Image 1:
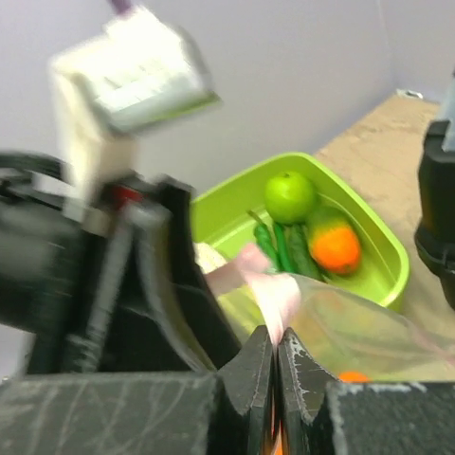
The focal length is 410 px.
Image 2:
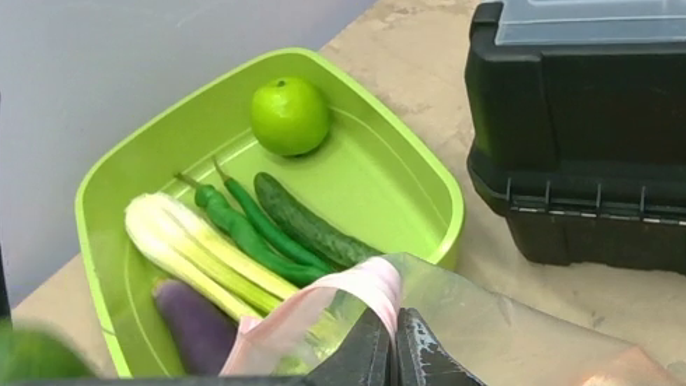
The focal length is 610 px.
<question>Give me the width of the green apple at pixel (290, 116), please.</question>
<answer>Approx. 7.8 centimeters</answer>
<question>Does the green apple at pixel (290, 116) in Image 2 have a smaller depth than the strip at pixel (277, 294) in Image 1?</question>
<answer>No</answer>
